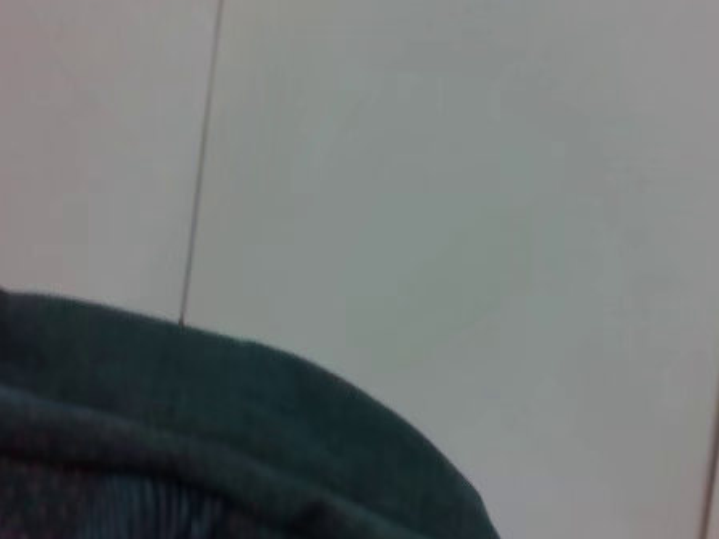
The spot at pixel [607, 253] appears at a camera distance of 42.8 centimetres.
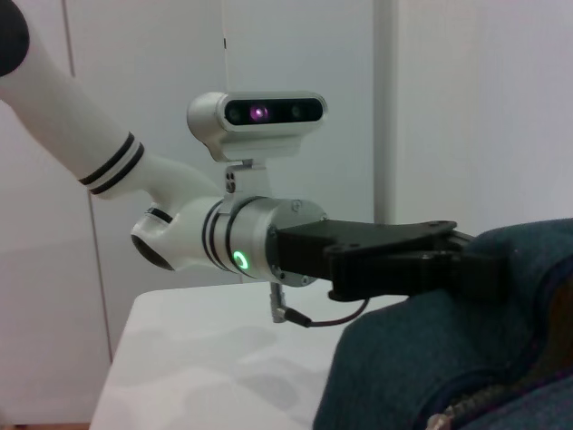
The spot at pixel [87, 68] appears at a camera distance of 103.4 centimetres.
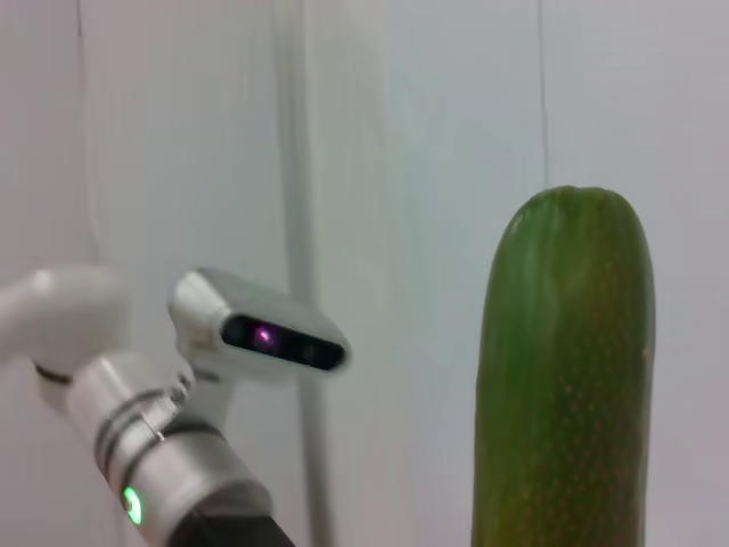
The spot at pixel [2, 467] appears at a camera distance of 102.5 centimetres.
